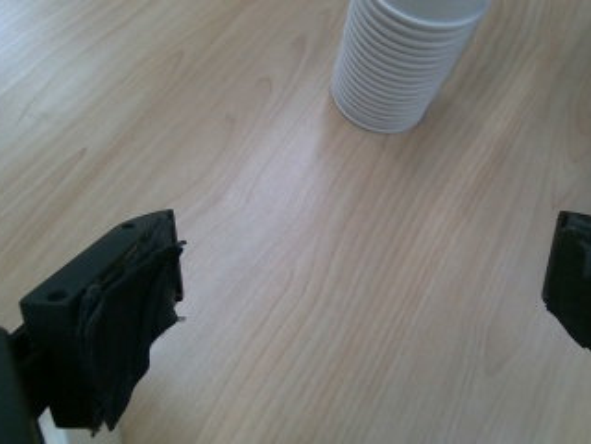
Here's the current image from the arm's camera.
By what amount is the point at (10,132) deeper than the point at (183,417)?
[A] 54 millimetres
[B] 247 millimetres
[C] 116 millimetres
A
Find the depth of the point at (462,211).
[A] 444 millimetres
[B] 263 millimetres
B
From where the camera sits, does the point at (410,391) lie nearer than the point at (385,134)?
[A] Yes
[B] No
A
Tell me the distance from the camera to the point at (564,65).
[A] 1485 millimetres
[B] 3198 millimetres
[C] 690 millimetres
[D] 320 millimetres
D
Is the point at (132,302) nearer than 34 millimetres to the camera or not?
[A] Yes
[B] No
B
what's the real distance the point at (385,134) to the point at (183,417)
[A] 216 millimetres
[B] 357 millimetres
A
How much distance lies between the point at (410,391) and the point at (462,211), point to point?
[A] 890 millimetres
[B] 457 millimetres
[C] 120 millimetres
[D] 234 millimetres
C
